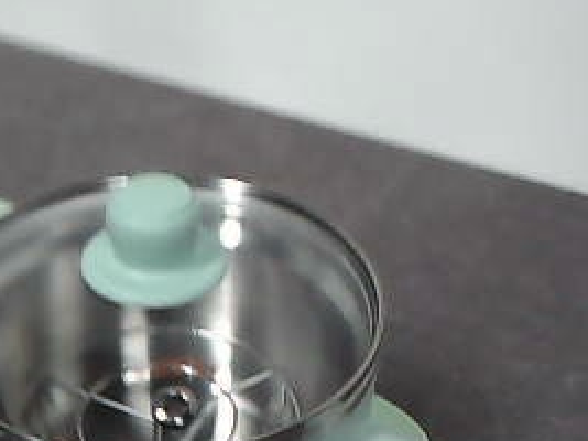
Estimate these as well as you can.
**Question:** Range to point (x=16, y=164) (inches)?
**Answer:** around 28.3 in

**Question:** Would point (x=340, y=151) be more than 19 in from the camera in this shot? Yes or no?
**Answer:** yes

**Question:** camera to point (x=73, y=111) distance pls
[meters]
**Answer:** around 0.801 m

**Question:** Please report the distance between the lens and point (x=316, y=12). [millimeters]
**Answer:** around 762 mm

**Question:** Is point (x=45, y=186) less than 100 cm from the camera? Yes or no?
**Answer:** yes

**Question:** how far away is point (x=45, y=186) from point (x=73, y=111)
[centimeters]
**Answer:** around 12.4 cm

